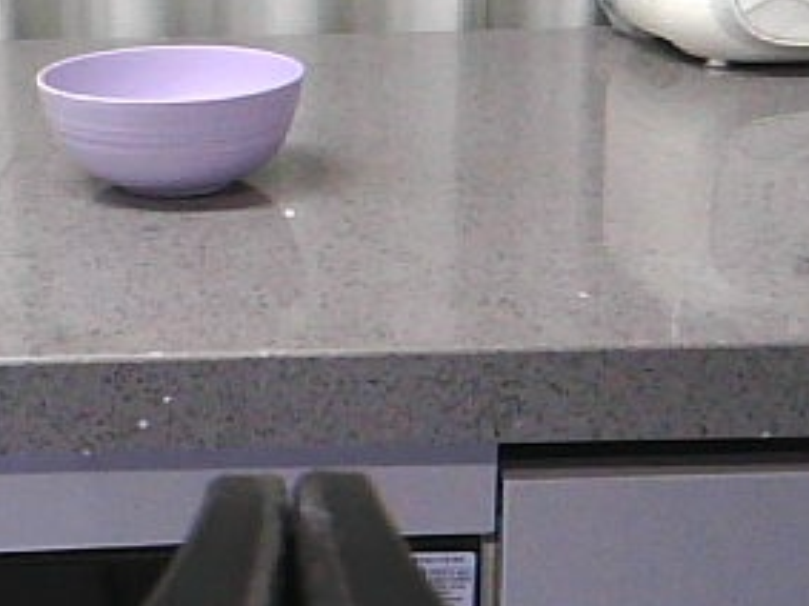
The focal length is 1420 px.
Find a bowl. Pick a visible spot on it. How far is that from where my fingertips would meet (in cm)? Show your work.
Where the fingertips would meet: pixel (291, 582), depth: about 12.0 cm
Bowl: pixel (158, 118), depth: about 65.2 cm
Forward = object depth - fingertip depth = 65.2 - 12.0 = 53.2 cm
Right of the fingertips: about -6.1 cm
Down from the fingertips: about -8.0 cm
Straight-line distance = sqrt(forward^2 + right^2 + down^2) = sqrt(53.2^2 + (-6.1)^2 + (-8.0)^2) = 54.1 cm
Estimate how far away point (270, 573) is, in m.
0.098
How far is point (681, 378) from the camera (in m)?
0.526
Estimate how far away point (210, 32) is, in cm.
114.4
